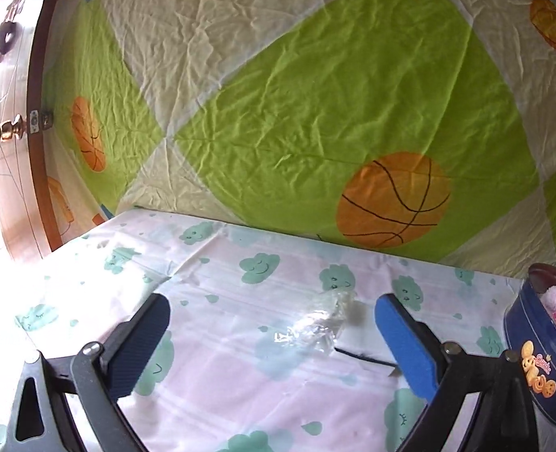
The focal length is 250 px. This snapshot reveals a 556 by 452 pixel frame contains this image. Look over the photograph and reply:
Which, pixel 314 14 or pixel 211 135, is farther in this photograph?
pixel 211 135

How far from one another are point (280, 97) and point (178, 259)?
9.22 inches

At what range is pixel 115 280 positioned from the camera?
240 millimetres

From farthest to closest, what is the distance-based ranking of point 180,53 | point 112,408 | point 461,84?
point 180,53 > point 461,84 > point 112,408

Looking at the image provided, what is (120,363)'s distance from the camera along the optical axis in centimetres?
6.1

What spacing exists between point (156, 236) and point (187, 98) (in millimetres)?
205

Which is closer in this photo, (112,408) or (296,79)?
(112,408)

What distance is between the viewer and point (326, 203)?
0.31 meters

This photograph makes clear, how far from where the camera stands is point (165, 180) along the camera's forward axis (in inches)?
14.26

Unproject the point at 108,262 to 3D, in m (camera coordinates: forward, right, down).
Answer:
(0.265, -0.220, 0.048)

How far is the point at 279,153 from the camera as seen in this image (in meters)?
0.29

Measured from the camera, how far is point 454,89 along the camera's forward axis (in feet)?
0.64

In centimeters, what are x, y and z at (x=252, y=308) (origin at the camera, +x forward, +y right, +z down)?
(23.5, -2.5, 8.2)

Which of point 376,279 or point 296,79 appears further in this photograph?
point 376,279

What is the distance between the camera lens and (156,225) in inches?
14.79

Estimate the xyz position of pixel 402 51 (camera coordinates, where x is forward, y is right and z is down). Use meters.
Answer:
(0.196, 0.140, -0.192)

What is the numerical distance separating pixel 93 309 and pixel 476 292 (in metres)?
0.48

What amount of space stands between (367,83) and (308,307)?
248mm

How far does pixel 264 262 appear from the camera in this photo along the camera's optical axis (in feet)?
1.03

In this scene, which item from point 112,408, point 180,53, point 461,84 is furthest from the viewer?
point 180,53

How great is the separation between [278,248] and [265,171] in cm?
10.8

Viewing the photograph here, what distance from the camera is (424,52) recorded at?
18.9 cm

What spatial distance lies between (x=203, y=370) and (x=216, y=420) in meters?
0.04
